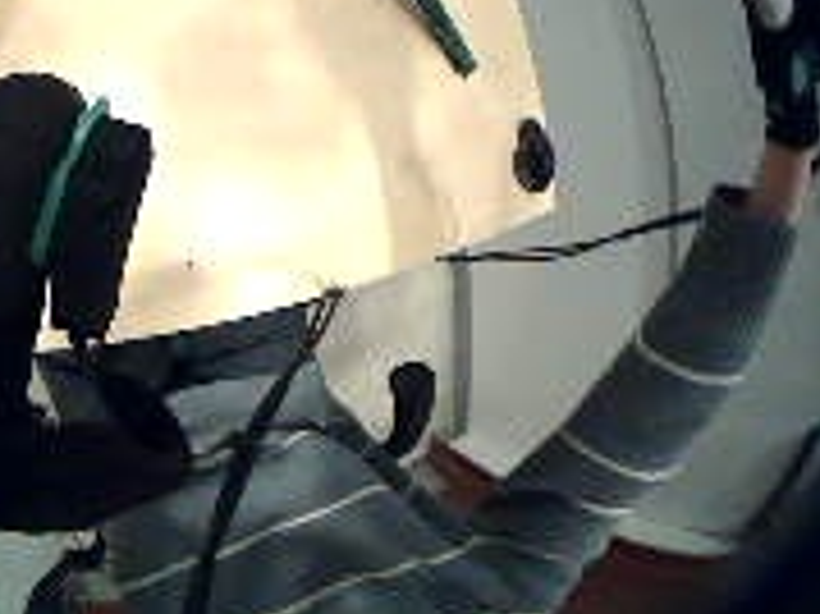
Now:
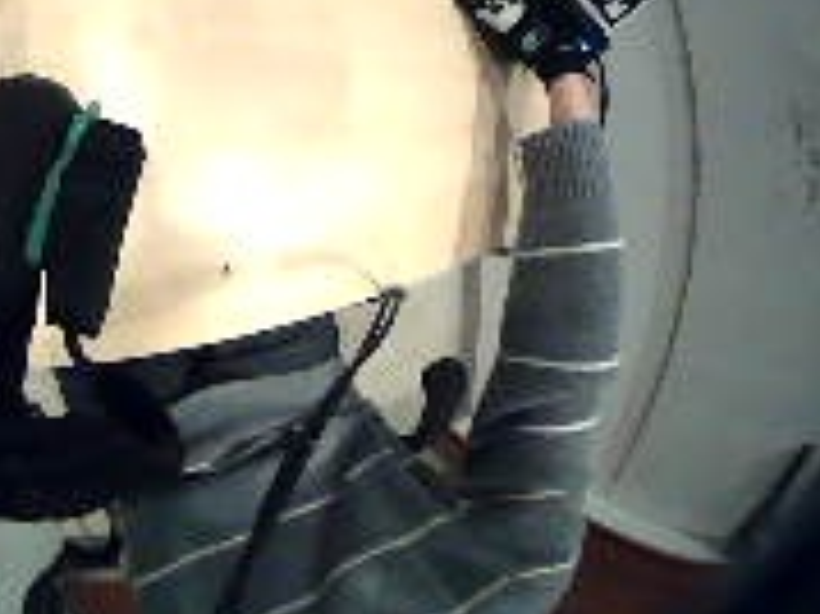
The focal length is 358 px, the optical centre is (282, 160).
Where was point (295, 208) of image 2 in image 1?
[253, 211]
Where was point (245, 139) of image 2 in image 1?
[207, 152]
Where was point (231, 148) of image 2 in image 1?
[195, 160]
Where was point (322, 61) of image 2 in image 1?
[275, 84]
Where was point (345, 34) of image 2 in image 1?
[296, 60]
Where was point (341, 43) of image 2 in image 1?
[292, 68]
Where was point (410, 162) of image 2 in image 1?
[359, 171]
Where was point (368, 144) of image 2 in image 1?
[319, 155]
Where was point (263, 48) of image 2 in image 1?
[222, 74]
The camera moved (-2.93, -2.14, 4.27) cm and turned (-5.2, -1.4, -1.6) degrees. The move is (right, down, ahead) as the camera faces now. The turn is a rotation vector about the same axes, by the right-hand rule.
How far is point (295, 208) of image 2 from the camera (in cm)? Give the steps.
In image 1: (253, 211)
Lens distortion: small
With the camera's turn undone = (253, 211) rotated by (5.2, 1.4, 1.6) degrees = (261, 177)
Disparity in x = 261 - 295 = -34 px
Pixels from centre = 261 - 282 = -21 px
Depth = (focal length · move right - pixels from centre · move ahead) / disparity = (358 · (-2.93) - (-21) · 4.27) / (-34) = (-1048.94 - (-89.67)) / (-34) = -959.27 / (-34) = 28.2 cm
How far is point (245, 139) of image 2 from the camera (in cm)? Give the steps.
In image 1: (207, 152)
Lens distortion: small
With the camera's turn undone = (207, 152) rotated by (5.2, 1.4, 1.6) degrees = (216, 117)
Disparity in x = 216 - 245 = -29 px
Pixels from centre = 216 - 282 = -66 px
Depth = (focal length · move right - pixels from centre · move ahead) / disparity = (358 · (-2.93) - (-66) · 4.27) / (-29) = (-1048.94 - (-281.82)) / (-29) = -767.12 / (-29) = 26.5 cm
